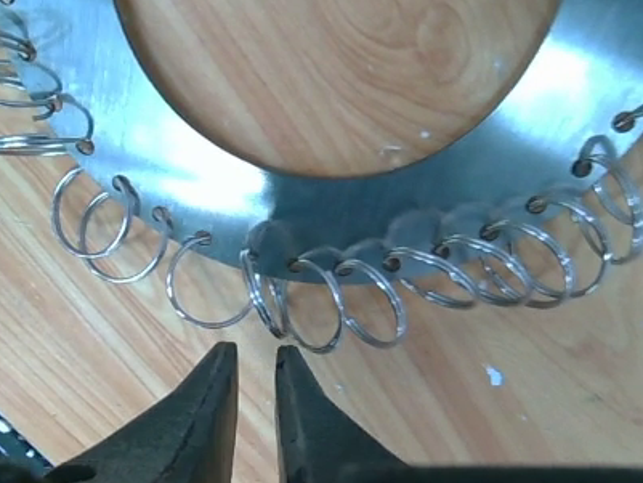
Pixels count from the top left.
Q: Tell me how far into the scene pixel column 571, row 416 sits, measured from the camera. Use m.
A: About 0.164 m
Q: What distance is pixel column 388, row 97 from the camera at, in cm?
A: About 13.4 cm
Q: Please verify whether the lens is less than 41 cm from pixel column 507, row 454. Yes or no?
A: Yes
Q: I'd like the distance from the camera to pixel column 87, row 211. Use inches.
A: About 6.0 in
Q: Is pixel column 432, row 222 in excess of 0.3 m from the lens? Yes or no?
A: No
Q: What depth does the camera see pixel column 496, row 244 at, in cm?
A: About 14.2 cm
